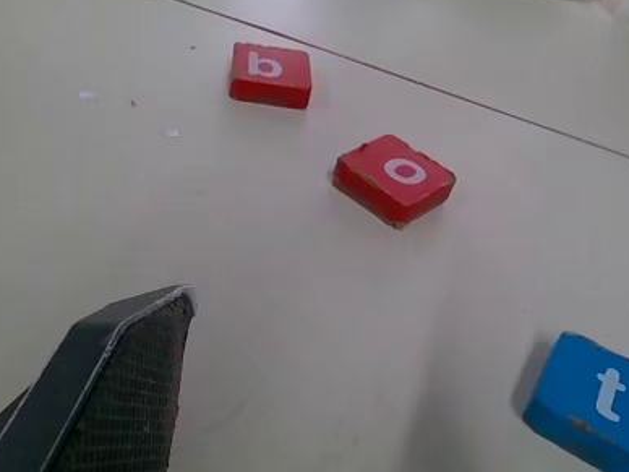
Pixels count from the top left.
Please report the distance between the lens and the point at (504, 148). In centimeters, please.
25.8 centimeters.
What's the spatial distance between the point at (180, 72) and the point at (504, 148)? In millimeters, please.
131 millimeters.
